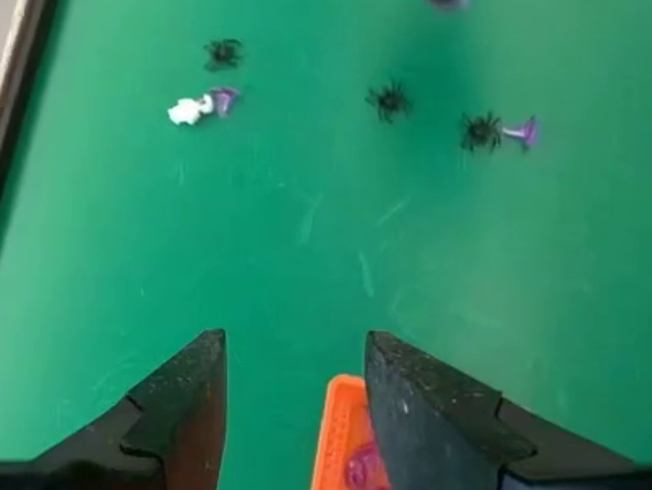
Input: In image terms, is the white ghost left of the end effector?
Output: yes
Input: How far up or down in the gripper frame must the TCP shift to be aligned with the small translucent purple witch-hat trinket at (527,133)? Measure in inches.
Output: 0.6 in up
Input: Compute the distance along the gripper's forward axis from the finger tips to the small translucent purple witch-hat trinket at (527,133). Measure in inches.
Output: approx. 11.0 in
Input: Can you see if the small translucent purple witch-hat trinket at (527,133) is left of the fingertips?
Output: no
